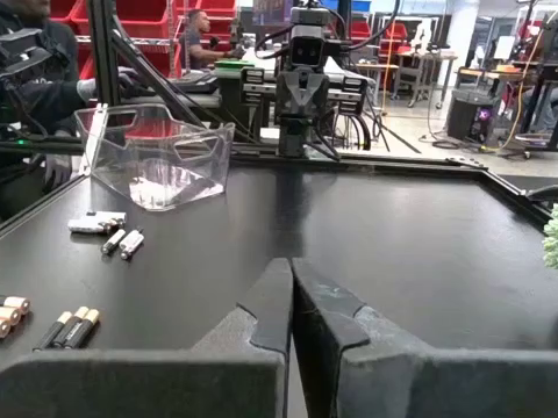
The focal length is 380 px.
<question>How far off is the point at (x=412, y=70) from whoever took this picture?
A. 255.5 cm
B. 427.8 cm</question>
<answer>B</answer>
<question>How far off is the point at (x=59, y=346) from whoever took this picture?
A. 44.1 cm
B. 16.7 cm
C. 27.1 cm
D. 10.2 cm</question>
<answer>C</answer>
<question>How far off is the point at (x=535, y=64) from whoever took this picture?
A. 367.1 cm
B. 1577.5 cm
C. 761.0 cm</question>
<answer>A</answer>
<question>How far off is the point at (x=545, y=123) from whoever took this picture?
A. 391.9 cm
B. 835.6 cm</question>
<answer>A</answer>
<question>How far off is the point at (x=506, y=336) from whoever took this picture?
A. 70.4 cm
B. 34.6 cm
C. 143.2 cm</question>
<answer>B</answer>
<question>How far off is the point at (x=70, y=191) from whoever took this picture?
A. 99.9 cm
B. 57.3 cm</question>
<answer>B</answer>
